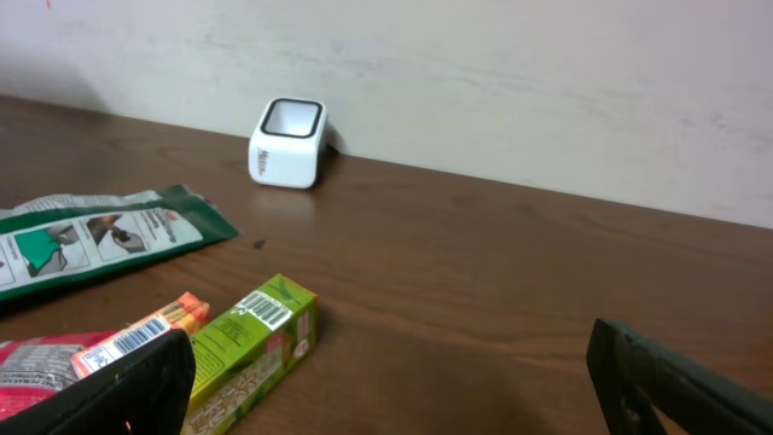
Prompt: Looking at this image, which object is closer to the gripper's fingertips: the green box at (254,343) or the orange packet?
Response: the green box

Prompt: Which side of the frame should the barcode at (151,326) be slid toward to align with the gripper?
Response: right

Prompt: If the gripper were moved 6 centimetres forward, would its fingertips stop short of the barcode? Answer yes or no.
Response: yes

